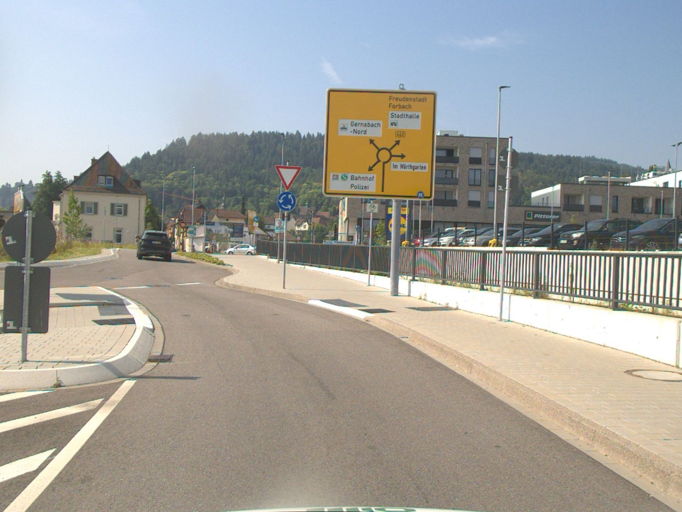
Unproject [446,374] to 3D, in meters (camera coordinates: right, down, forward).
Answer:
(1.24, 1.33, 8.15)

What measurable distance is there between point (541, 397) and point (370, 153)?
13399mm

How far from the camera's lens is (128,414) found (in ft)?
19.8

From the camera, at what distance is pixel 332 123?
19.4m

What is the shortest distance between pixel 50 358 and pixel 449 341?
213 inches

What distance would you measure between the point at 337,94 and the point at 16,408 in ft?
48.0

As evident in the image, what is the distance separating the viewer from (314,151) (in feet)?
63.4

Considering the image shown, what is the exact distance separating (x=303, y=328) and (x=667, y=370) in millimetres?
6023

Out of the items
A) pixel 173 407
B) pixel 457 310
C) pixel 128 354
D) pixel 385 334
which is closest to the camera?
pixel 173 407

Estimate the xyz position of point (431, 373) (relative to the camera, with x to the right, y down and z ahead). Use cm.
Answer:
(107, 134, 824)

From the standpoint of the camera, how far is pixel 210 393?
7092 millimetres

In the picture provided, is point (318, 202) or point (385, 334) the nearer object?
point (385, 334)

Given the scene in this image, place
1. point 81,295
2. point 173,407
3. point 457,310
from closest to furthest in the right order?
point 173,407
point 457,310
point 81,295

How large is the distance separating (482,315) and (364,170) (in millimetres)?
6869

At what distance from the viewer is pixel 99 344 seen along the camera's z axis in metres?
9.12

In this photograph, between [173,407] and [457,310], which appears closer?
[173,407]

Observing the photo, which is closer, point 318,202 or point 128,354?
point 128,354

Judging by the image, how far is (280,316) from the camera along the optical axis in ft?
46.1

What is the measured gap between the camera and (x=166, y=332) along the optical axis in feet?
37.3

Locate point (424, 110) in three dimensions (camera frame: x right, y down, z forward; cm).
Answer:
(234, -388, 1934)

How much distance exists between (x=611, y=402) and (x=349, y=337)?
210 inches

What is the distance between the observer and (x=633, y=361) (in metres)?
8.80

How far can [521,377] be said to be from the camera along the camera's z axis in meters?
7.40
